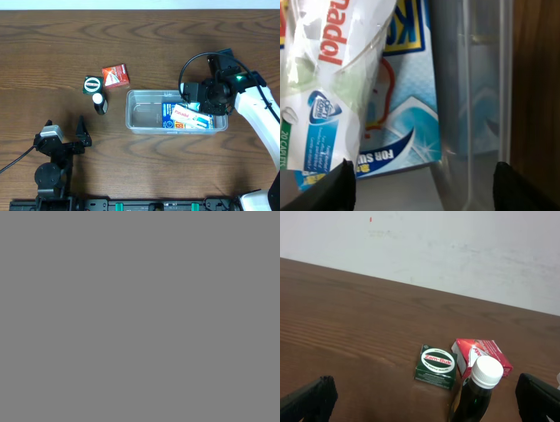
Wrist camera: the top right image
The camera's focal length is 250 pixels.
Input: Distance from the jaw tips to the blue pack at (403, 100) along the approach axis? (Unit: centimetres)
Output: 7.8 cm
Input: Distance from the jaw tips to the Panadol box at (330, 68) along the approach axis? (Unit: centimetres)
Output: 5.2 cm
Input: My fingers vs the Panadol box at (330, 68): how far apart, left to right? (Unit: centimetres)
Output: 4.9 cm to the left
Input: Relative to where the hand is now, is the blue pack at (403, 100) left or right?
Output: left
